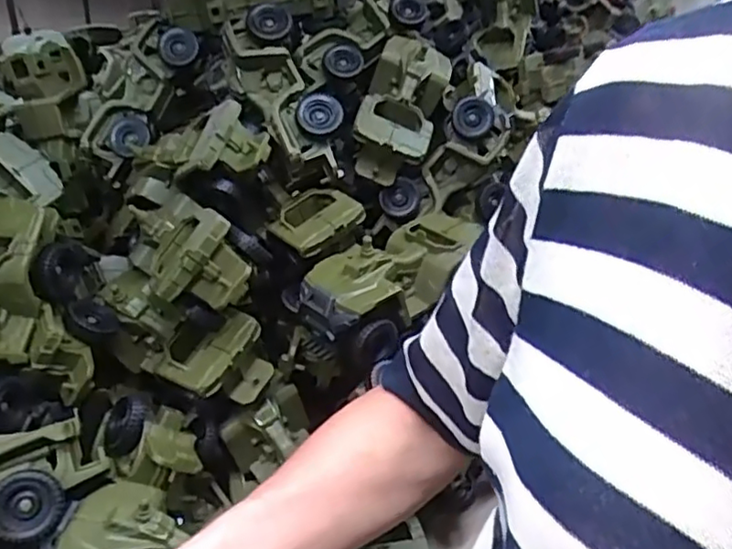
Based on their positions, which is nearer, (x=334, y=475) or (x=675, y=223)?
(x=675, y=223)

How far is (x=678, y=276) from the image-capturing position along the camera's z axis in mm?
201

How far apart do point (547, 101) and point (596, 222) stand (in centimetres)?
62.6

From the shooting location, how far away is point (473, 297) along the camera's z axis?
1.104 ft

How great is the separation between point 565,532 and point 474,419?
14.5cm

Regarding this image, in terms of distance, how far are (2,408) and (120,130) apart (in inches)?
12.89

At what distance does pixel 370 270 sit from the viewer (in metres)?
0.53

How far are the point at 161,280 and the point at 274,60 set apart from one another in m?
0.25

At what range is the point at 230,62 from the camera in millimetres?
630

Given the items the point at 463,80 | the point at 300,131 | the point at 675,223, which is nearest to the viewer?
the point at 675,223

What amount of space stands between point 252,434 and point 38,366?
180mm

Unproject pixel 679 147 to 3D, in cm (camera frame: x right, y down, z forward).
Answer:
(10.5, -4.2, 21.5)

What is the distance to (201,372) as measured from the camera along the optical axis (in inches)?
20.26

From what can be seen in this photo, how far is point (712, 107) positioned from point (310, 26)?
0.56m

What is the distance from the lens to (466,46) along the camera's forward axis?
752 millimetres

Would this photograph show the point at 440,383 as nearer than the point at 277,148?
Yes

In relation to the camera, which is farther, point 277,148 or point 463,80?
point 463,80

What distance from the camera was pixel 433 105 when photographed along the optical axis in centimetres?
71.2

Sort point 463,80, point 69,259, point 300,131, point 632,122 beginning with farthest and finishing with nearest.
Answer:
point 463,80, point 300,131, point 69,259, point 632,122

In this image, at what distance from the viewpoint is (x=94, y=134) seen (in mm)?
685

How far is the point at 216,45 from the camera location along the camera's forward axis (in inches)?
27.17

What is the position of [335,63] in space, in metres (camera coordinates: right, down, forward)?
(-0.033, -0.225, 0.686)

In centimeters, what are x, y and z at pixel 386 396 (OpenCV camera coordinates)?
(1.3, 7.7, 40.4)
